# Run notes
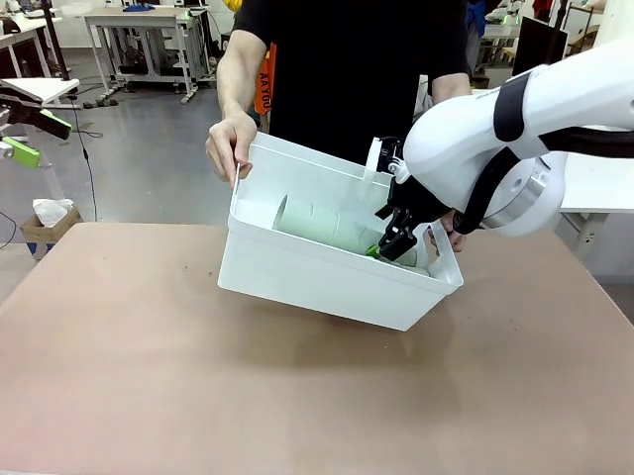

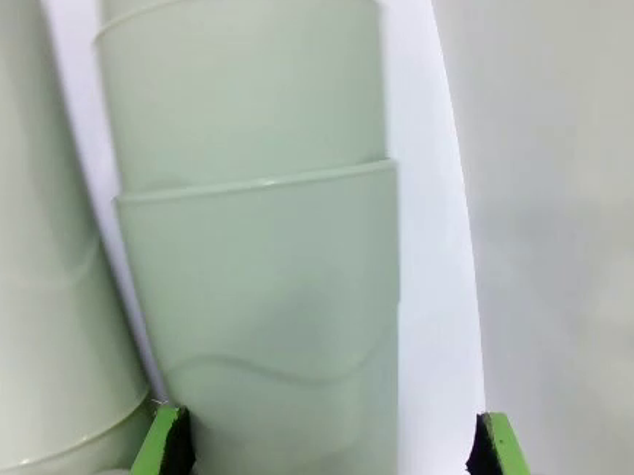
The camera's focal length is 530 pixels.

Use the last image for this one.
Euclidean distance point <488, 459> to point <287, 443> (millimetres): 50
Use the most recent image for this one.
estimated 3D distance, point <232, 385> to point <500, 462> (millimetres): 66
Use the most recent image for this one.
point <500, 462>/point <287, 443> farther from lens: point <287, 443>
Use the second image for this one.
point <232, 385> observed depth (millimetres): 124
